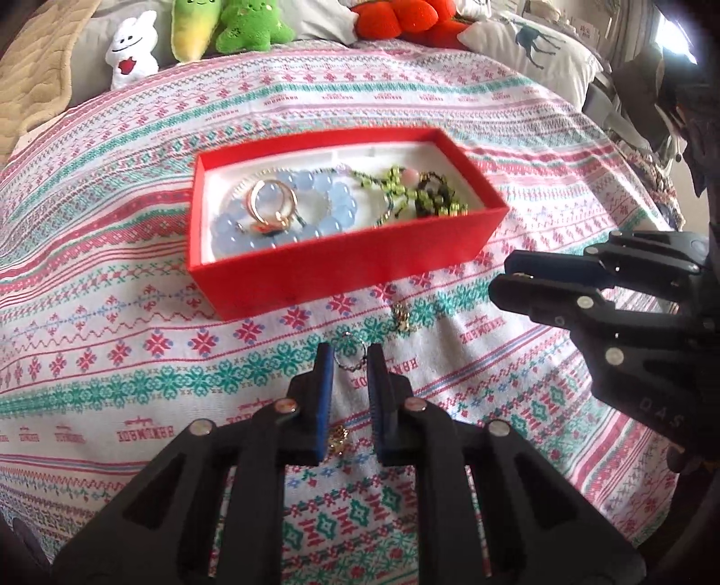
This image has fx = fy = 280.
Query: Could you estimate how far the patterned bed cover at 135,315 is from the camera?
Result: Around 13.1 cm
Query: The red box at 342,266 — depth?
Result: Around 14.3 cm
Query: The spot at 328,69: more than 20 cm from the lens or not? Answer yes or no.
Result: Yes
